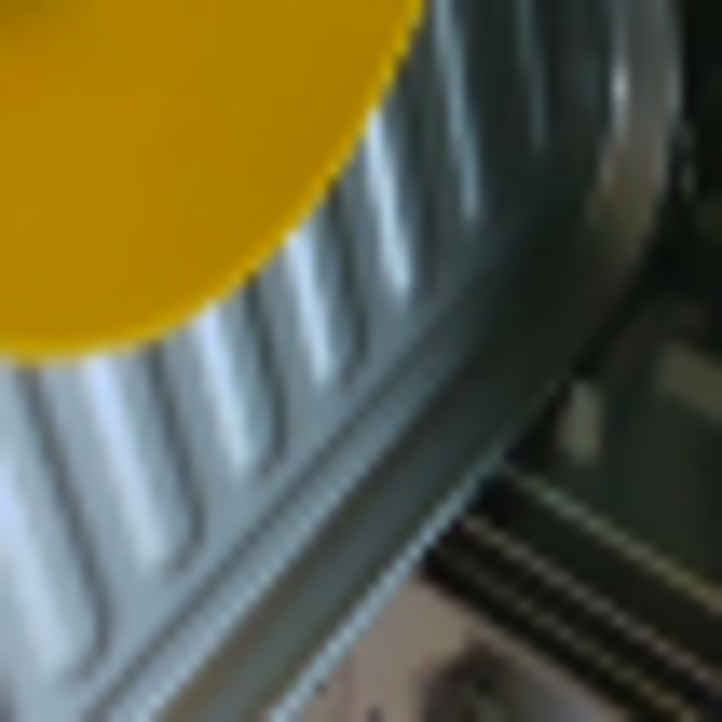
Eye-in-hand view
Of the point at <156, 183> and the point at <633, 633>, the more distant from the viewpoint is the point at <633, 633>.
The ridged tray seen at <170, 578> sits 29.6 cm from the camera.
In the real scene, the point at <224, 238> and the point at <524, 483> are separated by 12.2 cm, point to point.
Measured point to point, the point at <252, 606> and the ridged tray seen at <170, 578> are 2.0 cm apart.
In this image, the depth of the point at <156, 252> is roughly 22.9 cm.
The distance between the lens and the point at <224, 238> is 23.0 cm.
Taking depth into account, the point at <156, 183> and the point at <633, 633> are 12.5 cm apart.
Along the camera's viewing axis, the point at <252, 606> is 31.0 cm out.
